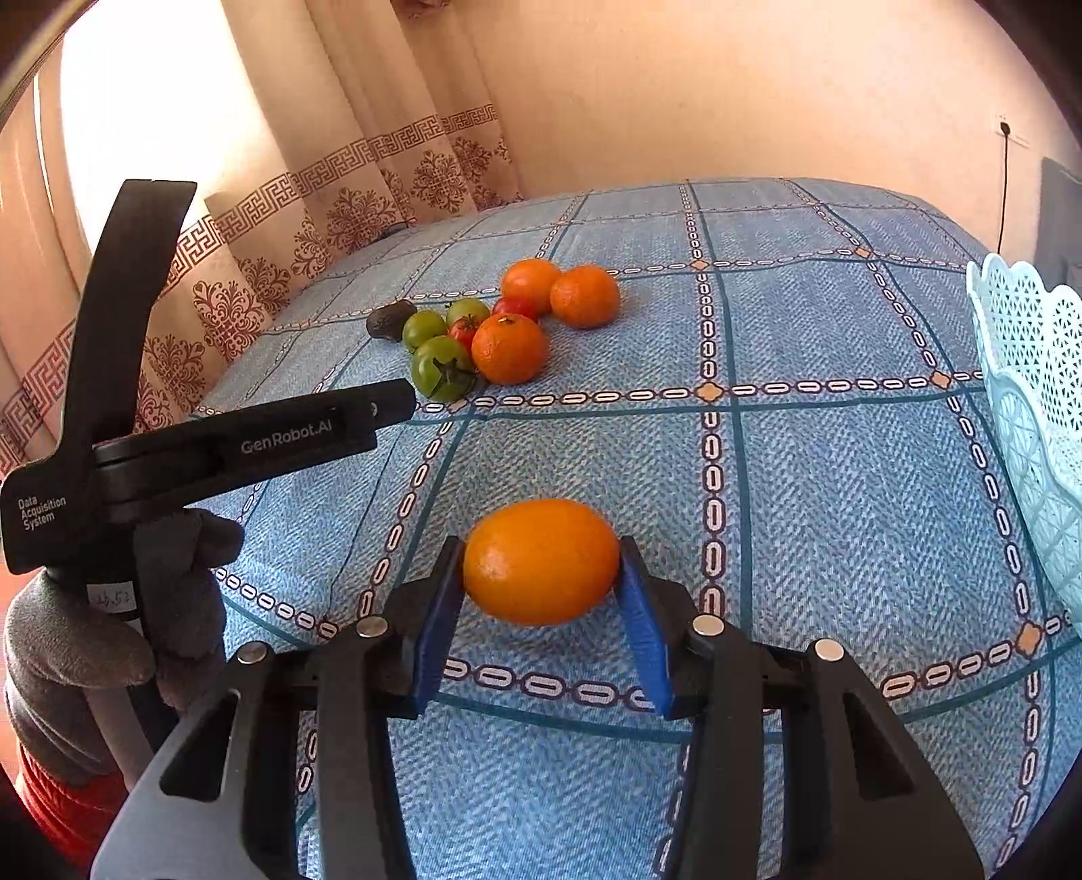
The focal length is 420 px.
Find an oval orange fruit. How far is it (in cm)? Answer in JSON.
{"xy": [539, 563], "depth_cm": 10.0}
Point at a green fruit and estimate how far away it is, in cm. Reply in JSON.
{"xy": [441, 371], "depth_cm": 20.6}
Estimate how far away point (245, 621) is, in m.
0.15
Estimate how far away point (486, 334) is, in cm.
20.3
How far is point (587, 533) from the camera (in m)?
0.10
